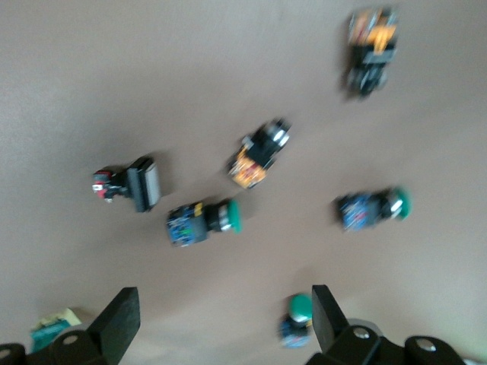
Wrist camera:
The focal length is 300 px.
[INFO] L/R of the green-capped buttons @ (202, 220) w.r.t. gripper: left
[INFO] the green-capped buttons @ (202, 220) forward separation from the jaw tips along the gripper's pointing direction: 15 centimeters
